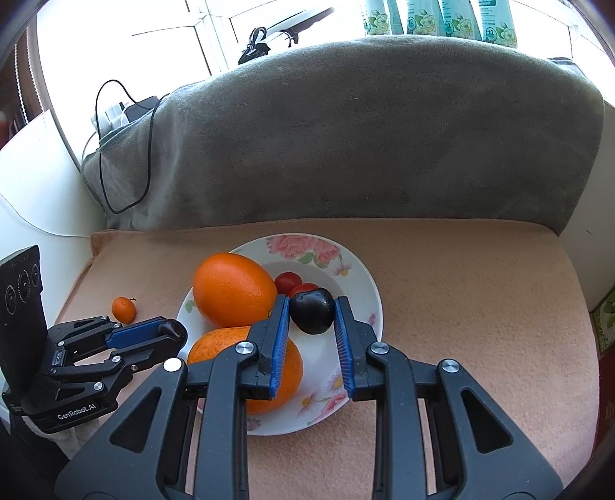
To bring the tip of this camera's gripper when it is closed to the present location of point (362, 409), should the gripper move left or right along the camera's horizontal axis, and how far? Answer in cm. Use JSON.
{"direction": "right", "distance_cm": 3.5}

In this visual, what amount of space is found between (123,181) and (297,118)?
296 mm

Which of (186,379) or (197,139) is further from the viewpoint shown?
(197,139)

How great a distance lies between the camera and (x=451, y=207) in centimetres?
20.3

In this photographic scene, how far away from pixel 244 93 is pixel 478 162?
0.682 ft

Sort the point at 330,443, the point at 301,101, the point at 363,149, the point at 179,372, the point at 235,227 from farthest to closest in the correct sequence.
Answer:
the point at 235,227
the point at 363,149
the point at 301,101
the point at 330,443
the point at 179,372

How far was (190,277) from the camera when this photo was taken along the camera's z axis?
0.877ft

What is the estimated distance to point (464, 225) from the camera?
205 mm

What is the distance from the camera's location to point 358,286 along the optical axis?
175 mm

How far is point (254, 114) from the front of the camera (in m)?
0.176

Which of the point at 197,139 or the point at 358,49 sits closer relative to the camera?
the point at 358,49

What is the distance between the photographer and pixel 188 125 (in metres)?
0.190

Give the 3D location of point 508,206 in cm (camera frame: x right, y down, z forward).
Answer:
(20.5, -3.7, 17.7)

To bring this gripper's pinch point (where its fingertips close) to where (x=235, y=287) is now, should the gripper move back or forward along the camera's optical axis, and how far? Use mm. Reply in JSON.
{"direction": "forward", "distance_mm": 32}

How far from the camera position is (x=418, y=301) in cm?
17.6

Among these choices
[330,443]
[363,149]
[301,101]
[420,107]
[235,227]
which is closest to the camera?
[330,443]

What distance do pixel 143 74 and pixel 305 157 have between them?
2.822 feet

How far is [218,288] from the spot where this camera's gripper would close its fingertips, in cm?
7.5

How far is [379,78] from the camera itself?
0.136 m

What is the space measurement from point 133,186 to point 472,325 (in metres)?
0.442

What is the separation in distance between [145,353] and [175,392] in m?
0.103

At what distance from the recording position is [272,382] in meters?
0.067

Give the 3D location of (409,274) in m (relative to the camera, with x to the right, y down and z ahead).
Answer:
(0.088, 0.027, 0.193)

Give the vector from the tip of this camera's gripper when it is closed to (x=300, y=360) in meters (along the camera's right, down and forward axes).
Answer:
(-0.006, 0.035, 0.003)

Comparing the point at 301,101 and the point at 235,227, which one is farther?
the point at 235,227

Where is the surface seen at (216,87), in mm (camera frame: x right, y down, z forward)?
(-83, -139, 168)

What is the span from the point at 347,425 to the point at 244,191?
23.2 cm
